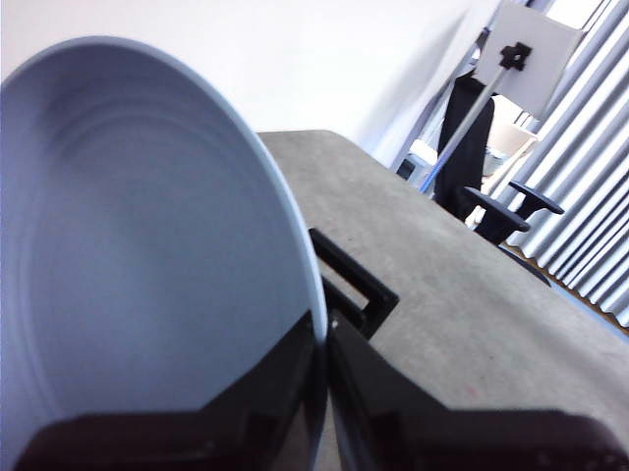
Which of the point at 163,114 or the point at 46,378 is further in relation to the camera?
the point at 46,378

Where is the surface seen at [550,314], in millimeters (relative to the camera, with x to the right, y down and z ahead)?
(394, 135, 772)

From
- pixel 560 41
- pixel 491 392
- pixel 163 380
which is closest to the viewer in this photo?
pixel 163 380

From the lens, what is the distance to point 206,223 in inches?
6.39

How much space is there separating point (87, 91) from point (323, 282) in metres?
0.320

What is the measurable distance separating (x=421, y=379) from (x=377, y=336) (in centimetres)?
6.5

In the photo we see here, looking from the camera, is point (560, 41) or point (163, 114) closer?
point (163, 114)

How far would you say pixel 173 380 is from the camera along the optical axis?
0.571 feet

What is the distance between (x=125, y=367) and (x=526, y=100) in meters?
1.188

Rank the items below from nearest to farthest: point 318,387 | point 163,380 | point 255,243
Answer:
point 318,387 < point 255,243 < point 163,380

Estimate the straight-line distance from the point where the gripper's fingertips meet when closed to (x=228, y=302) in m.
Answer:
0.045

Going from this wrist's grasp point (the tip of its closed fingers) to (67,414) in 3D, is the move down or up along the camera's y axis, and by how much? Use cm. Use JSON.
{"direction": "down", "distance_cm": 4.6}

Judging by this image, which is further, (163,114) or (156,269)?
(156,269)

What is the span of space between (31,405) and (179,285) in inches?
3.21

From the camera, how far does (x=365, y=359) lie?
98mm

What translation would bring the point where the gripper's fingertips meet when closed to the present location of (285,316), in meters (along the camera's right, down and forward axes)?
(-0.012, 0.000, 0.016)

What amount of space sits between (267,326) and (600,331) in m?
0.857

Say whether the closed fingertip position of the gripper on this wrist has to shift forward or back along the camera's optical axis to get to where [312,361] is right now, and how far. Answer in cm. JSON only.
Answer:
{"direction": "back", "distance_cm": 2.2}

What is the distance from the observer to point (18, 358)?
185 mm

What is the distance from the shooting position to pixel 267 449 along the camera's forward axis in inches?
2.70

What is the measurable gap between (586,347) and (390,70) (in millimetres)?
734

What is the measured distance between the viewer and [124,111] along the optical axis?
0.531ft

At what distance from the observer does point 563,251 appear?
3212 mm

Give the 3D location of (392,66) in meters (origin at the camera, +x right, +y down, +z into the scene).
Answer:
(0.170, -0.412, 1.083)

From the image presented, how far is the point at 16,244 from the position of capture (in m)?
0.184

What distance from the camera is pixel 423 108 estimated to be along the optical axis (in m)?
1.450

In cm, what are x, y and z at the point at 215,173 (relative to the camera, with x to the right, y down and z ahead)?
(-3.7, -2.2, 15.5)
